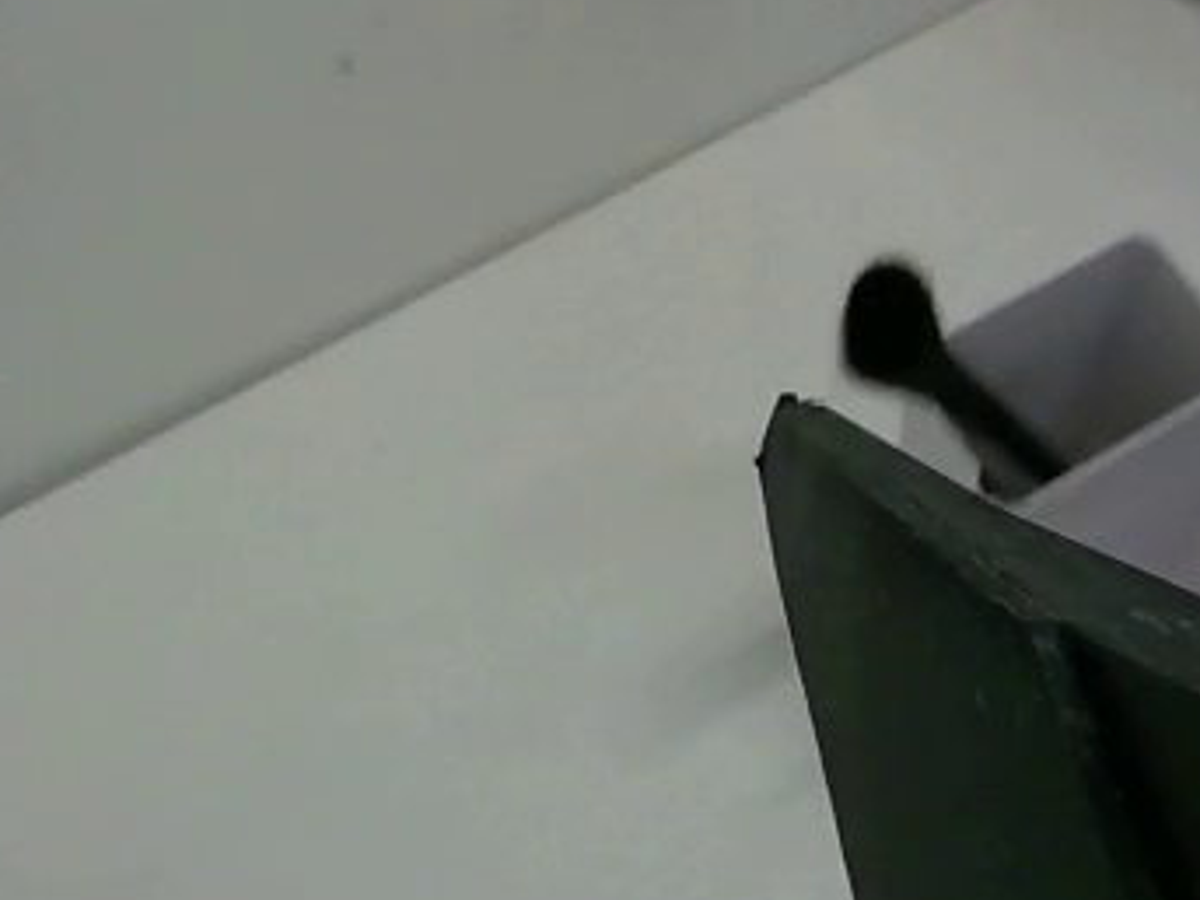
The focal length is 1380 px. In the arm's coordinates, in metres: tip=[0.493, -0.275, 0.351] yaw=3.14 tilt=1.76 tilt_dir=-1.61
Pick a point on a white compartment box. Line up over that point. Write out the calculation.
White compartment box: pixel (1198, 481)
Spot straight below the gripper: below the picture
Offset right in the picture: about 0.207 m
Offset up in the picture: about 0.179 m
Picture right, in the arm's axes = (cos(yaw), sin(yaw)) = (cos(3.14), sin(3.14)) = (-1.000, 0.002)
Picture up, in the arm's axes = (-sin(yaw), cos(yaw)) = (-0.002, -1.000)
Move = offset right * picture right + offset up * picture up = 0.207 * (-1.000, 0.002) + 0.179 * (-0.002, -1.000) = (-0.207, -0.179) m
Target = tip + move = (0.493, -0.275) + (-0.207, -0.179) = (0.286, -0.454) m
Distance to move = sqrt((-0.207)^2 + (-0.179)^2) = 0.274 m
Already lined up (within 0.02 m)? 0.274 >= 0.02, so no
